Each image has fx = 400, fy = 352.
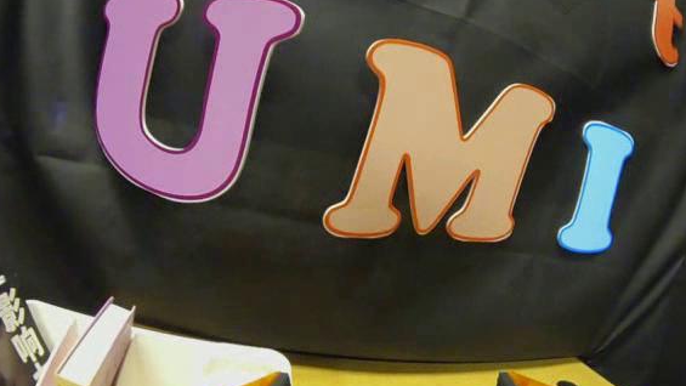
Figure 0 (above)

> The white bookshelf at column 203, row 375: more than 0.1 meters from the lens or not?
Yes
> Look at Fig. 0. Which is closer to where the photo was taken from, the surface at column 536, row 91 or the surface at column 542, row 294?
The surface at column 536, row 91
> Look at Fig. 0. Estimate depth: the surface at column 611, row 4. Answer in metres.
0.513 meters
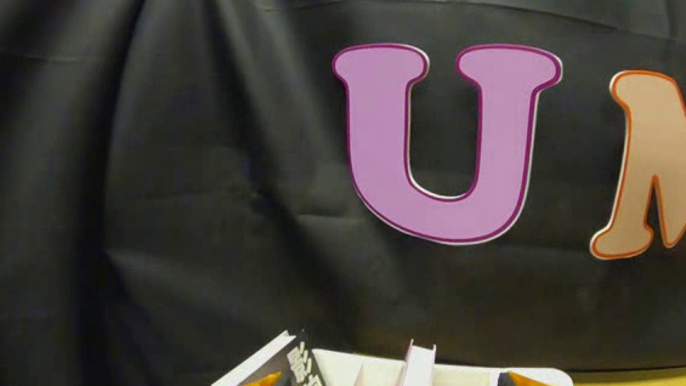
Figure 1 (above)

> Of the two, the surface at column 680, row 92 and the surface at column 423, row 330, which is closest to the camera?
The surface at column 680, row 92
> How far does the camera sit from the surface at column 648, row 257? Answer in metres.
0.460 meters
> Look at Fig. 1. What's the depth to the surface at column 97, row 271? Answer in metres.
0.504 meters
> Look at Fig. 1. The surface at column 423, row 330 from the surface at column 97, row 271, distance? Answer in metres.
0.555 meters
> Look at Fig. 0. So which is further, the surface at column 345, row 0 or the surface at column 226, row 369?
The surface at column 345, row 0
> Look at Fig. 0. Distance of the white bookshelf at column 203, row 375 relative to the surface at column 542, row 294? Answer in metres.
0.608 meters
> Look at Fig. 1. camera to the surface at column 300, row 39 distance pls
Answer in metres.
0.560 meters
